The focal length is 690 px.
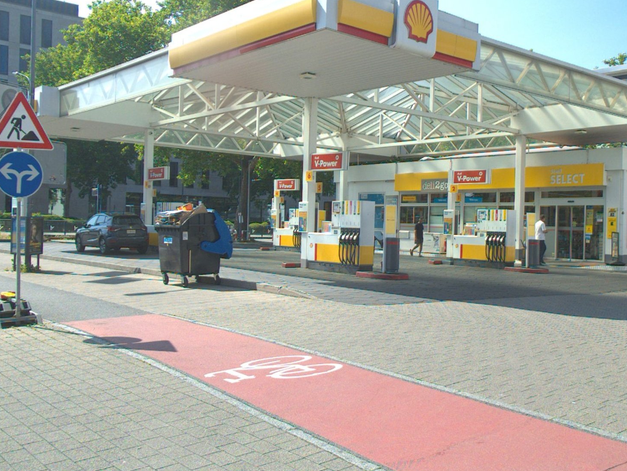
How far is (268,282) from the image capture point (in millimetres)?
15629

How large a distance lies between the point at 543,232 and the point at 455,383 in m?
21.7

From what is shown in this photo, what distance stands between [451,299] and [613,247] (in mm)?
15166

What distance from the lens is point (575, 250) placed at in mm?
29648

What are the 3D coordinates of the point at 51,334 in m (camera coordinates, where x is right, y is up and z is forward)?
(-3.36, -1.21, 9.09)

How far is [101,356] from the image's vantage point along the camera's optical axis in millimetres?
7652

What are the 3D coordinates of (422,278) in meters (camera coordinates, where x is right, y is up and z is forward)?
(2.91, -1.09, 18.36)

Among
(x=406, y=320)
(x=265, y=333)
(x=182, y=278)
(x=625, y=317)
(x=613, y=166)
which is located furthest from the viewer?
(x=613, y=166)

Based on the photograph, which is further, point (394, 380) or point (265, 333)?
point (265, 333)

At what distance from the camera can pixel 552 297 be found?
14.0m

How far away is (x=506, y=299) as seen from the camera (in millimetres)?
13127

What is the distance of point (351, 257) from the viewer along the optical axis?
63.3 ft

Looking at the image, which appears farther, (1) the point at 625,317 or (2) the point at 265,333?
(1) the point at 625,317

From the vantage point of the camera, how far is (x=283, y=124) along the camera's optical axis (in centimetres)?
3396

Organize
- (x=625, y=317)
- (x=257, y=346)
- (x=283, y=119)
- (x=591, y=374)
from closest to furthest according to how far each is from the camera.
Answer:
(x=591, y=374), (x=257, y=346), (x=625, y=317), (x=283, y=119)

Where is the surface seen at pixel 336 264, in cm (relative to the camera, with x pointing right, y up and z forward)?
(68, -78, 1984)

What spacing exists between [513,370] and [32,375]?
4632 millimetres

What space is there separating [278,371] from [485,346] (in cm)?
252

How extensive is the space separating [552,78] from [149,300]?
1761cm

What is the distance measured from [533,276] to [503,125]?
14154 mm

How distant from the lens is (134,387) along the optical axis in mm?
6266

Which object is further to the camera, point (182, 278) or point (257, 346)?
point (182, 278)

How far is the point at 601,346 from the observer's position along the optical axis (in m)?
7.71
